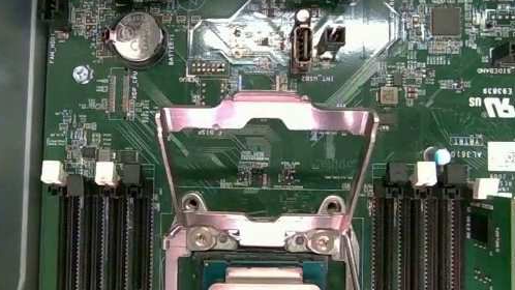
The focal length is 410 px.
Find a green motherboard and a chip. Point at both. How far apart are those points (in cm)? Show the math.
Green motherboard: at (415, 63), depth: about 16.3 cm
Chip: at (447, 19), depth: about 16.2 cm
Difference in the image plane: about 2.2 cm
Depth difference = 16.3 - 16.2 = 0.1 cm
Straight-line distance = sqrt(difference in the image plane^2 + depth difference^2) = sqrt(2.2^2 + 0.1^2) = 2.2 cm
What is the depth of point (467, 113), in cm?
16.0
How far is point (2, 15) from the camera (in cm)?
14.6
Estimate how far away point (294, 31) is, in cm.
15.5
